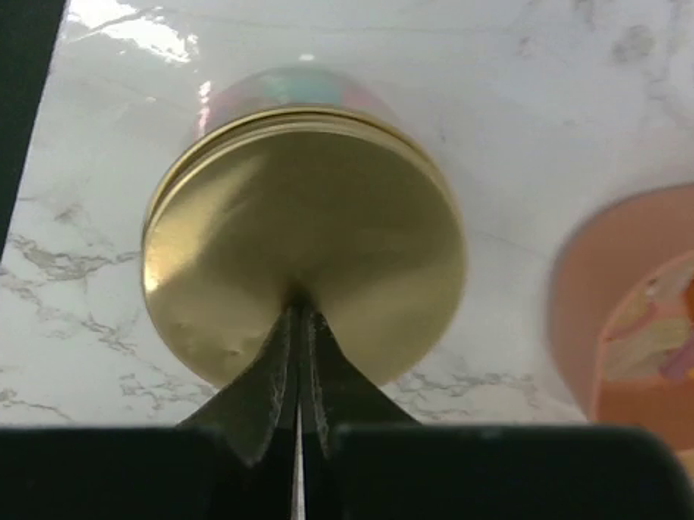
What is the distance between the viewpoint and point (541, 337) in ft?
0.84

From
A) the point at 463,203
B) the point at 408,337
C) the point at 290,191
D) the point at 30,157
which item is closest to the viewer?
the point at 290,191

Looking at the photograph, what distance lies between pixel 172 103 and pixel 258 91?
1.10 inches

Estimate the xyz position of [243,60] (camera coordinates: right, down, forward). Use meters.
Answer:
(-0.033, -0.063, 0.177)

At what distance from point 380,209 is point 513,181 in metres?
0.10

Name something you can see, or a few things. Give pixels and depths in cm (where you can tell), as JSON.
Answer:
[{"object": "lid", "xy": [305, 244], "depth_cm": 13.7}, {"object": "gummy tray", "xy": [665, 287]}]

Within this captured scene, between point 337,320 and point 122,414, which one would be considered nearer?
point 337,320

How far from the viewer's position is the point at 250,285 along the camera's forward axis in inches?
5.55

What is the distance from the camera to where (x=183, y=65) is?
6.90 inches

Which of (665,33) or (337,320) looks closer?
(337,320)

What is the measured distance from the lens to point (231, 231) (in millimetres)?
133

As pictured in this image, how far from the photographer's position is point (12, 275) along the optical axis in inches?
8.04

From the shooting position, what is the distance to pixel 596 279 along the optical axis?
0.21m

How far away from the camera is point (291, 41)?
176 mm

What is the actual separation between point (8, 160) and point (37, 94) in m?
0.03

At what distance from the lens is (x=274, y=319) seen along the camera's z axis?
14.7 centimetres

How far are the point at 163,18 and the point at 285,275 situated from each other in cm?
9.0

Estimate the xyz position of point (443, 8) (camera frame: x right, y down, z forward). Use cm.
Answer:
(3.0, -7.8, 17.8)
